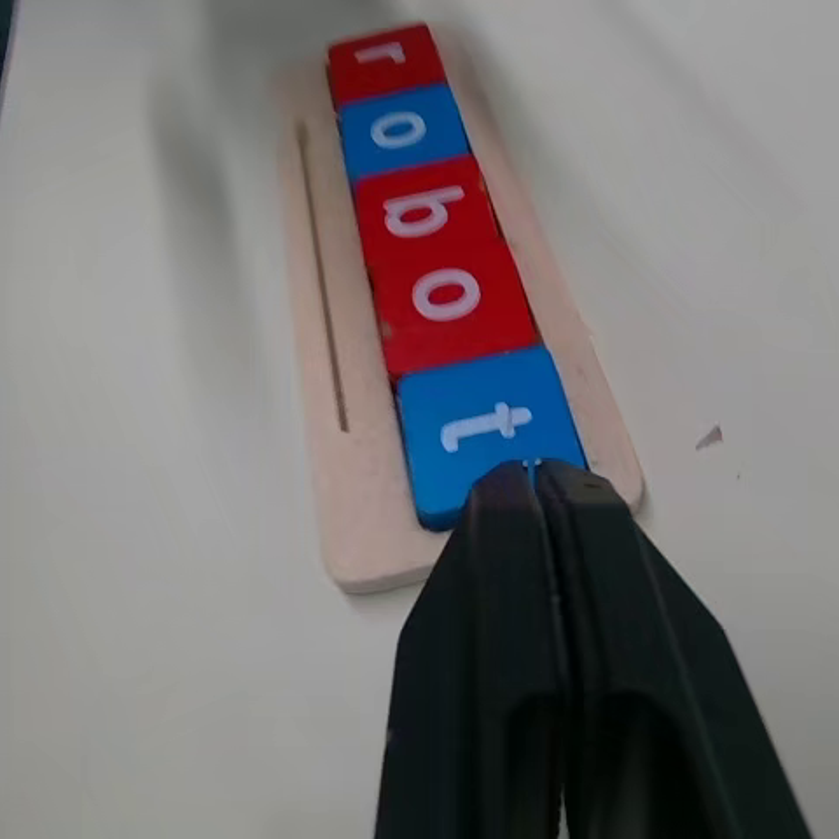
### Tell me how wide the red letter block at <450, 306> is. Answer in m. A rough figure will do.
0.03 metres

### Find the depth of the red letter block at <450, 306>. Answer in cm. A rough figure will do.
15 centimetres

